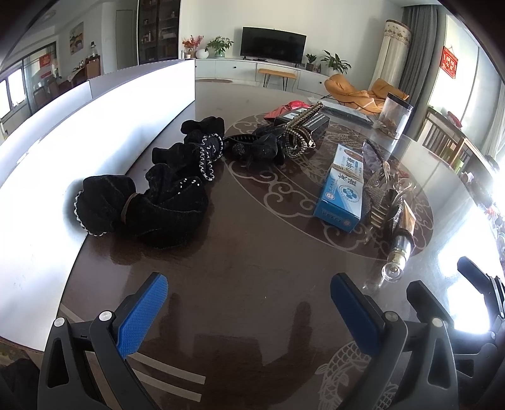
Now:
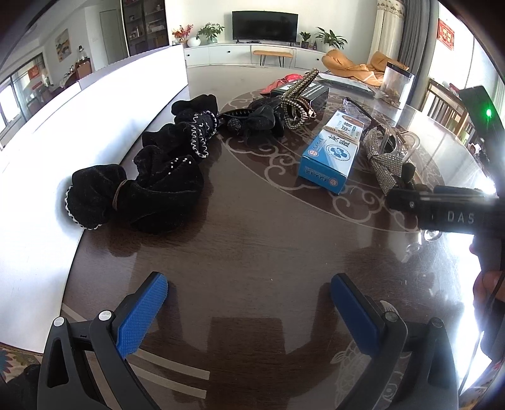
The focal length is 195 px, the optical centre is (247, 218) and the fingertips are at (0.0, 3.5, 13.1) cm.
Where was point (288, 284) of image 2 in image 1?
[280, 302]
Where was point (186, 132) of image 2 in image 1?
[195, 154]
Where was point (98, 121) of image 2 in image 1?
[110, 129]
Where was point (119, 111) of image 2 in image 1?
[130, 121]
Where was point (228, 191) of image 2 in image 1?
[228, 213]
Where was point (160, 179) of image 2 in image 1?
[170, 198]
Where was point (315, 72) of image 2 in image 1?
[319, 105]
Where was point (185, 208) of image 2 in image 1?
[189, 227]
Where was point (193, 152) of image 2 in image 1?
[201, 174]
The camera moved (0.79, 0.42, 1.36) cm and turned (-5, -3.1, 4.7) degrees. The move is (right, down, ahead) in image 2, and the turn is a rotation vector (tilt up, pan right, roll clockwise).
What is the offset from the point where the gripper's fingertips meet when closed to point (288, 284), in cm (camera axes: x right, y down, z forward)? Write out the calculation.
Same point in image 1: (280, 302)
Lens distortion: small
Without the rotation = (280, 302) rotated by (5, 3.1, -4.7) degrees = (296, 280)
Parallax in x = 296 - 288 = 8 px, too small to triangulate
Depth ~ 11.4 cm
Right of the camera ~ 2.6 cm
Down from the camera ~ 4.0 cm
From the fingertips = (right, down, depth) - fingertips = (2.6, 4.0, 11.4) - (0.0, 3.5, 13.1) = (2.6, 0.5, -1.7) cm
Between the fingers? maybe
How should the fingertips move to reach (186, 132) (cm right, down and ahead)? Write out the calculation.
Same point in image 1: (195, 154)
Lens distortion: too large to triangulate
Depth ~ 14.7 cm
Right of the camera ~ -5.2 cm
Down from the camera ~ -7.3 cm
From the fingertips = (right, down, depth) - fingertips = (-5.2, -7.3, 14.7) - (0.0, 3.5, 13.1) = (-5.2, -10.8, 1.6) cm
Between the fingers? no
